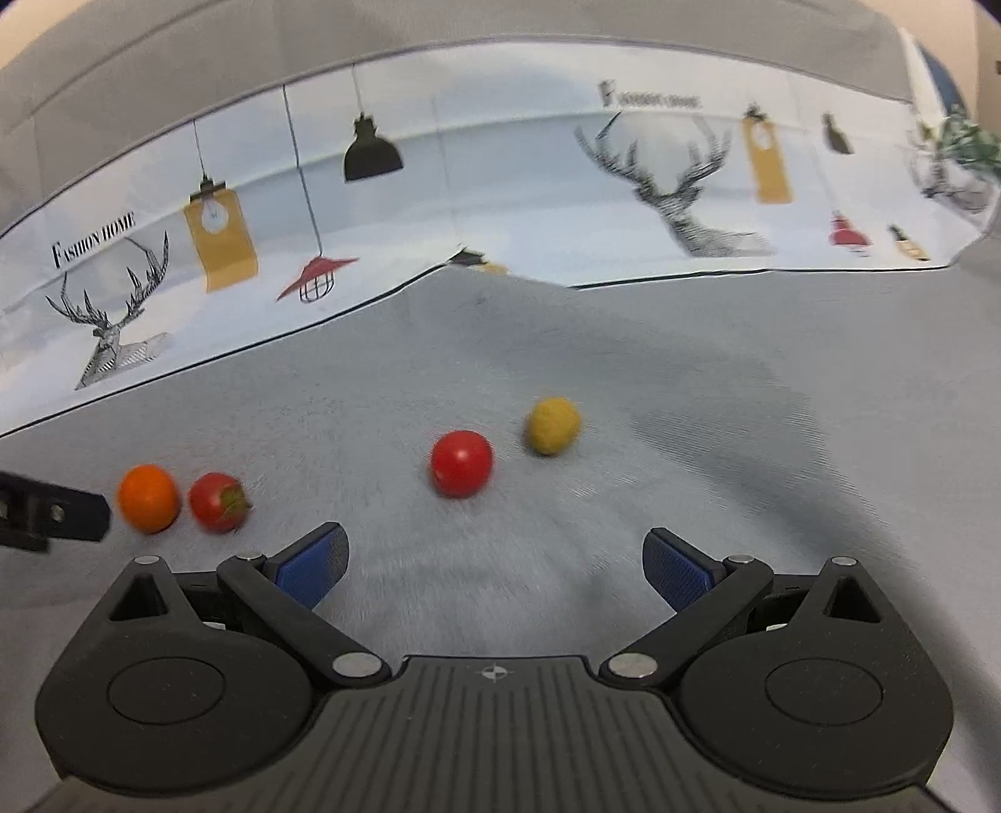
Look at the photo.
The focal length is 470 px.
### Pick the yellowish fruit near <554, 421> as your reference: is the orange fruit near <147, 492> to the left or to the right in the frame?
left

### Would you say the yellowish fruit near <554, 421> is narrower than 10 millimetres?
no

